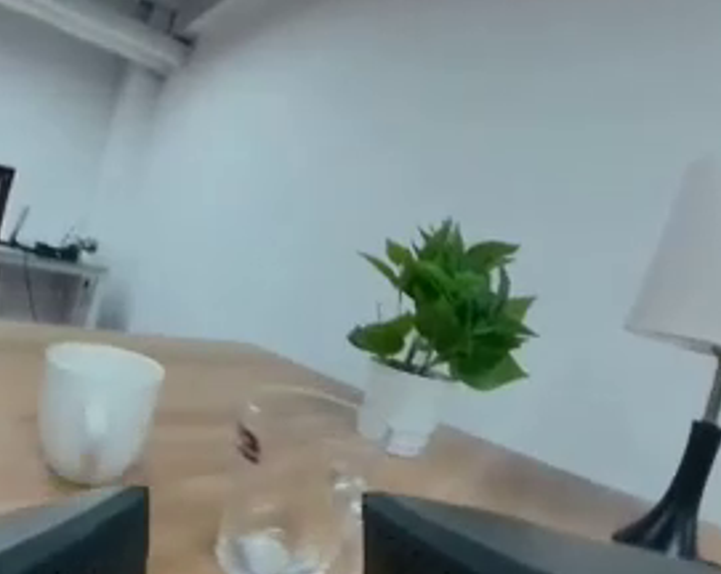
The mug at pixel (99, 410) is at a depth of 0.19 m.
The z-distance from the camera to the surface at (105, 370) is 0.24 m.
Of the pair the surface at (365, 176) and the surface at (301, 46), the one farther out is the surface at (301, 46).
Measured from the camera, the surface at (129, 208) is 2.70 m away.
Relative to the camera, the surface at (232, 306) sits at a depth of 1.83 m.
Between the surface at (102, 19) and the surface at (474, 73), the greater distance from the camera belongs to the surface at (102, 19).
